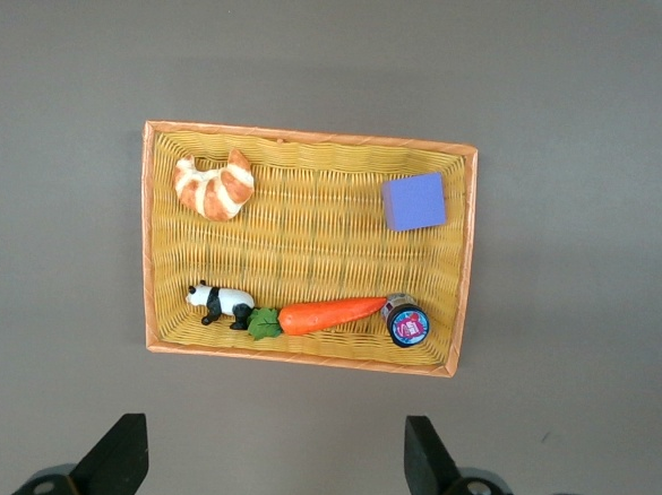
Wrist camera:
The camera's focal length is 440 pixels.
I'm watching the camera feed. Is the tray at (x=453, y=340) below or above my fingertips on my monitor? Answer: The tray at (x=453, y=340) appears above the fingertips in the 2D image.
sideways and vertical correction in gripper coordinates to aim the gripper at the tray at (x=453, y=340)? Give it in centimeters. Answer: The gripper should go 19.3 centimeters to the right and 5.0 centimeters down.
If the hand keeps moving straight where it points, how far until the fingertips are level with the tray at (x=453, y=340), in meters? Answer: 0.370 meters more.
